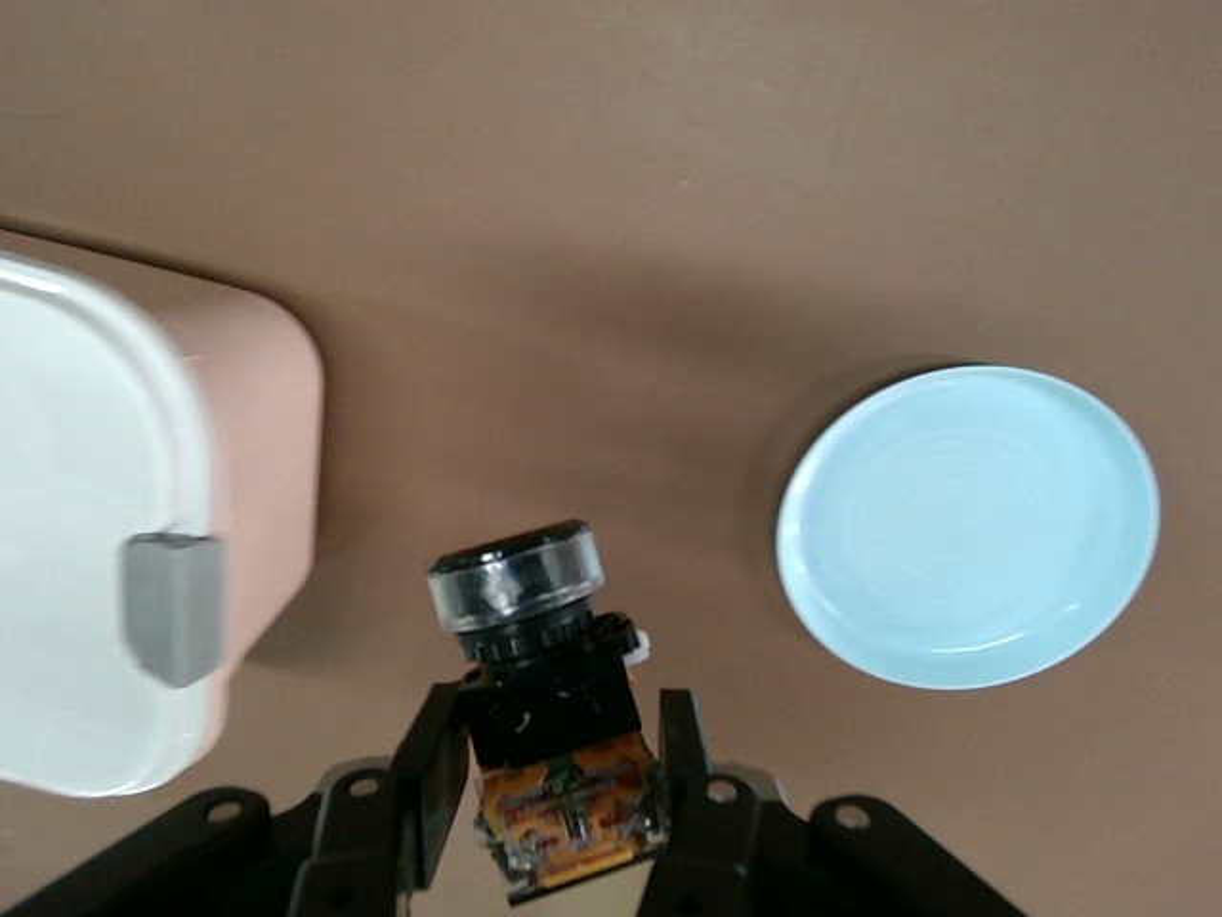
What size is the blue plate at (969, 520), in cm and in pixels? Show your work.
Real span ≈ 18.5 cm
Opposite edges: (778, 528), (1158, 528)
Apparent span = 1158 − 778 = 380 px
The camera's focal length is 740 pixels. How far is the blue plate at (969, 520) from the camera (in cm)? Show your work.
Depth = focal length × real span ÷ apparent span = 740 × 18.5 ÷ 380 = 36.0 cm
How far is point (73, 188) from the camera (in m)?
0.396
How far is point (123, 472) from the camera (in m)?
0.268
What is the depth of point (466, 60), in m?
0.348
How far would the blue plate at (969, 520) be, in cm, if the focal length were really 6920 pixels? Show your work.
Depth = focal length × real span ÷ apparent span = 6920 × 18.5 ÷ 380 = 336.9 cm
